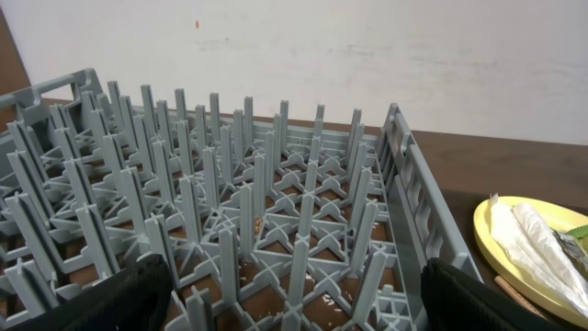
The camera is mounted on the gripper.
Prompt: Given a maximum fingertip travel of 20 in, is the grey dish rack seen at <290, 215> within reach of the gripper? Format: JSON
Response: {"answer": true}

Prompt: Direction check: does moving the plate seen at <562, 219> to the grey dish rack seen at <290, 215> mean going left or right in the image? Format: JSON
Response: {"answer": "left"}

